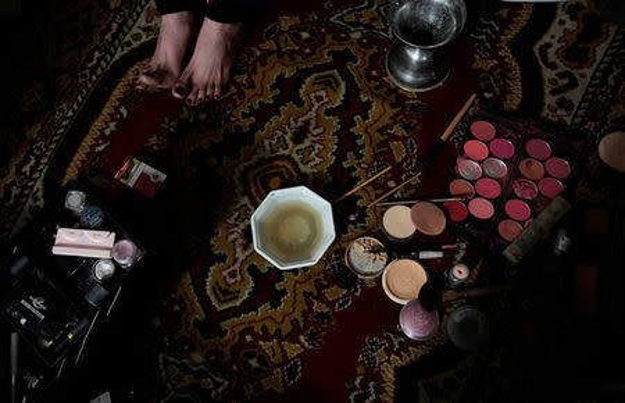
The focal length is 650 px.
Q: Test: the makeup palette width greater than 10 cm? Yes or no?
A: yes
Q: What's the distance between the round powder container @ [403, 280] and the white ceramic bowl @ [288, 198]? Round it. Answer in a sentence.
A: Measured in 3D, the distance from the round powder container @ [403, 280] to the white ceramic bowl @ [288, 198] is 23 cm.
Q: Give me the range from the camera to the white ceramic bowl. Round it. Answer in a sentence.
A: The range from the camera to the white ceramic bowl is 104 cm.
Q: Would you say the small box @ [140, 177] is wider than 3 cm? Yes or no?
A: yes
